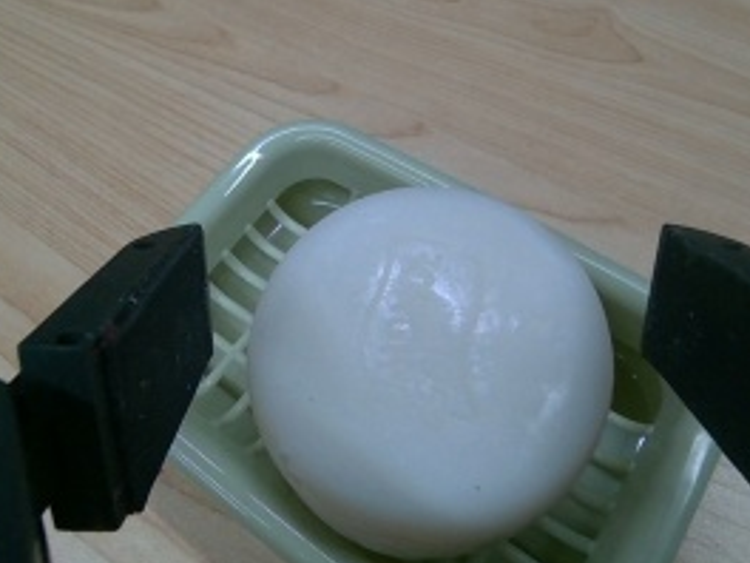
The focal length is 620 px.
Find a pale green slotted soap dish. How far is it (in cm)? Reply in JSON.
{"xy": [609, 533], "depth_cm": 11.1}
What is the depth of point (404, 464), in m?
0.097
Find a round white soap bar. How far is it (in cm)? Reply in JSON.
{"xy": [430, 348], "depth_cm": 10.4}
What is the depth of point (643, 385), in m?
0.127
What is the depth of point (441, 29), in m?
0.216
